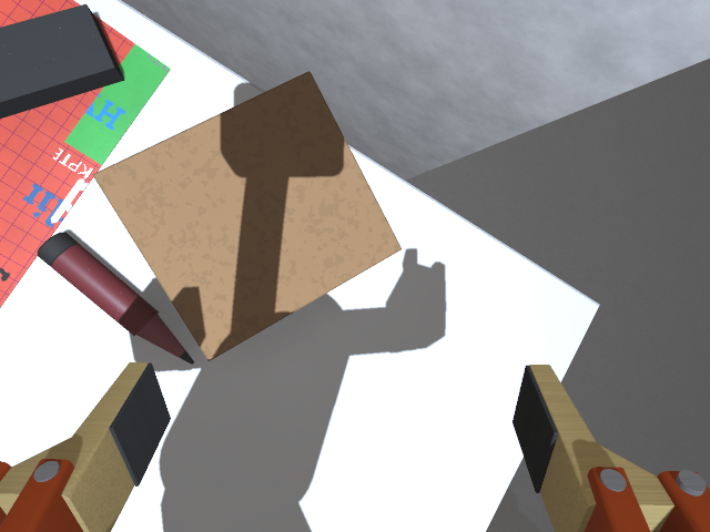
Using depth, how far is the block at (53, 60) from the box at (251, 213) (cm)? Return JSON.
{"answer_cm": 13.7}
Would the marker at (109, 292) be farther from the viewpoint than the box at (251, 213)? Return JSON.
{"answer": true}
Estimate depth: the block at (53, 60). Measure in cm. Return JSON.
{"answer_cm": 23.2}
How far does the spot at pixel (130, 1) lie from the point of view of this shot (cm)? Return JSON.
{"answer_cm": 96.2}
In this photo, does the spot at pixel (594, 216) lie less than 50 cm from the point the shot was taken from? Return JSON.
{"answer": false}
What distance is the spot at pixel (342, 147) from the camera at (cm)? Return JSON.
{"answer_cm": 21.9}
